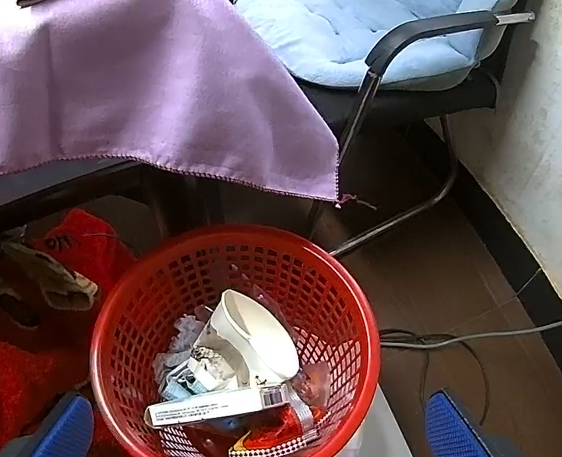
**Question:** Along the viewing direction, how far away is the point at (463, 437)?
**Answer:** approximately 8.4 cm

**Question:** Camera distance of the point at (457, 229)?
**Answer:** approximately 111.1 cm

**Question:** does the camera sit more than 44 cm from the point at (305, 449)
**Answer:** no

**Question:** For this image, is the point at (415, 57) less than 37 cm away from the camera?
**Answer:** no

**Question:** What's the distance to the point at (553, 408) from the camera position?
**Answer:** approximately 78.8 cm

